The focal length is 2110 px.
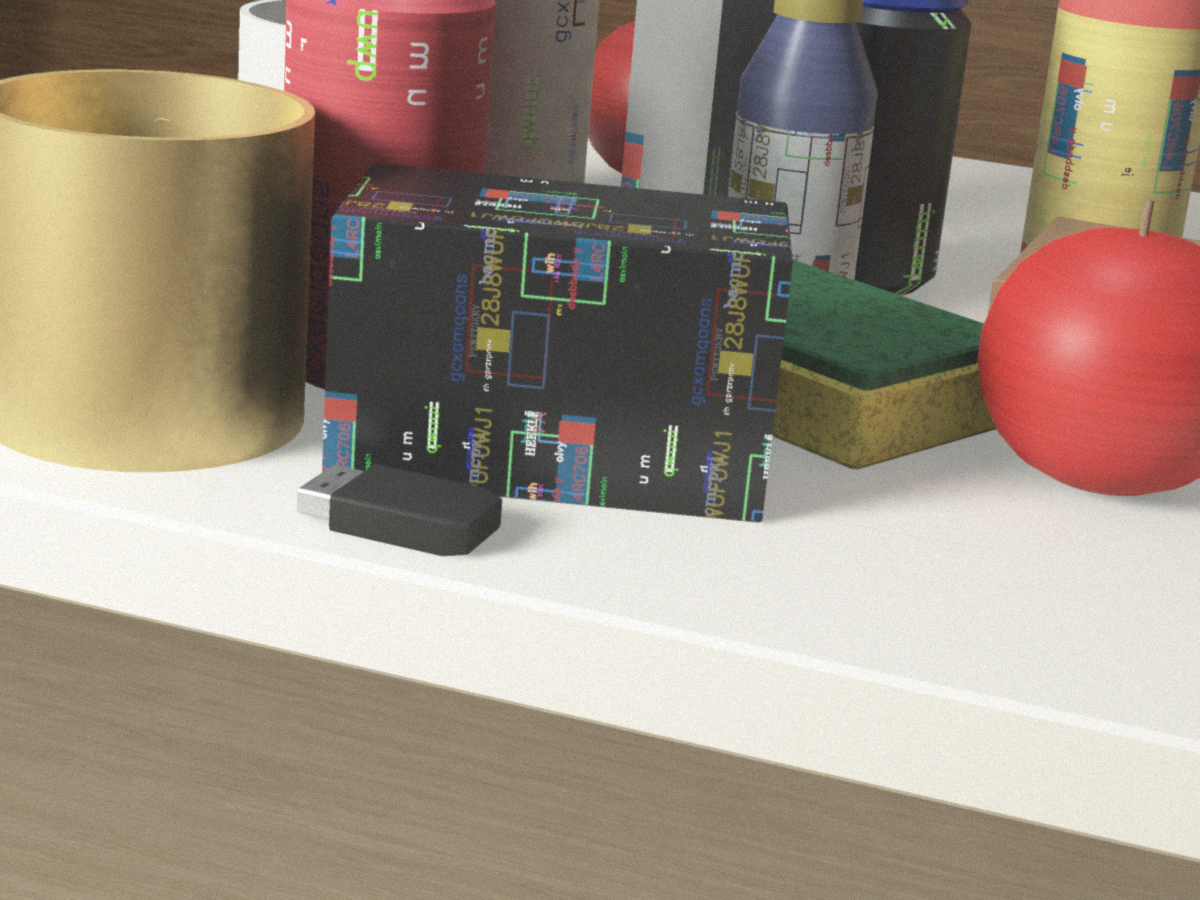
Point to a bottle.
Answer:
(809, 128)

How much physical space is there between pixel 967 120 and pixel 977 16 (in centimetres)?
18.9

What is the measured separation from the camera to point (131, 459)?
567 millimetres

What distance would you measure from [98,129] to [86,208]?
84 millimetres

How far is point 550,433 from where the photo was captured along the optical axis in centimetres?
56.6

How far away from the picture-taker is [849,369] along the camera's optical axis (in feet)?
1.994

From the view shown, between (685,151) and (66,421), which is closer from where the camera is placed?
(66,421)

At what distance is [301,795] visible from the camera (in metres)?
2.195

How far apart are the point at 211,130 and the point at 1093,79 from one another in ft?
1.124

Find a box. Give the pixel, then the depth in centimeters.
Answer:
(558,339), 55.6 centimeters

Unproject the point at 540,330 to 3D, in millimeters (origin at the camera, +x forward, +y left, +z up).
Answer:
(556, 16, 31)

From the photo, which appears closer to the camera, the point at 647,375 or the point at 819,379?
the point at 647,375

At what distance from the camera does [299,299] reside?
0.589m

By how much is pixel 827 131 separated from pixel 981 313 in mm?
112

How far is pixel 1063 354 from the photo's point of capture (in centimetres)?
57.8

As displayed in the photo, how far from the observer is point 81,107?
614mm

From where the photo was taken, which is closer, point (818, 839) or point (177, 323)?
point (177, 323)

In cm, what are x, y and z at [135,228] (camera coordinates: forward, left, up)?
(54.5, 12.0, 5.7)

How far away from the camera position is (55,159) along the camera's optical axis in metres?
0.541
